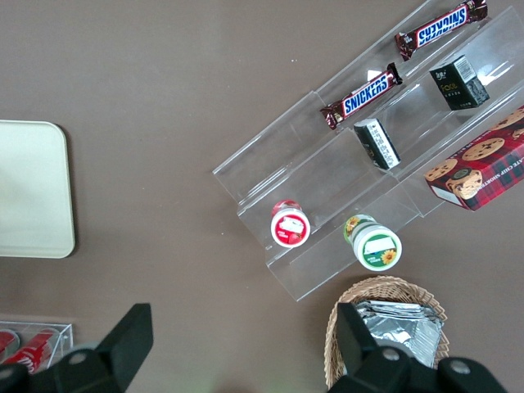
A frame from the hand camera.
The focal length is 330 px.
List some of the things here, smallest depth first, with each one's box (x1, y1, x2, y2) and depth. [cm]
- white green round container: [344, 215, 402, 272]; 37.1 cm
- white red round container: [271, 200, 311, 248]; 40.4 cm
- chocolate bar: [354, 119, 400, 170]; 43.7 cm
- chocolate bar: [320, 63, 402, 129]; 50.4 cm
- silver foil bag: [355, 300, 444, 368]; 58.1 cm
- clear plastic bin: [215, 7, 524, 300]; 60.2 cm
- wicker basket: [324, 276, 449, 388]; 62.6 cm

